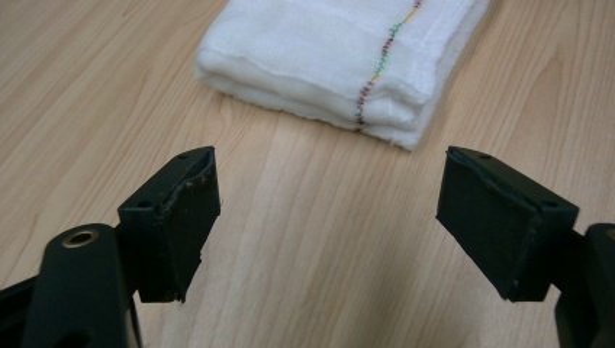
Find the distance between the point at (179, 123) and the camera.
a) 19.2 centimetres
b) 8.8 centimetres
a) 19.2 centimetres
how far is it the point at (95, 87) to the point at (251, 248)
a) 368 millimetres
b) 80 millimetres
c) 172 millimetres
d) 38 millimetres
c) 172 millimetres
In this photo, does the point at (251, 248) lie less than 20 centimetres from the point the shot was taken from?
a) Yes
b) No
a) Yes
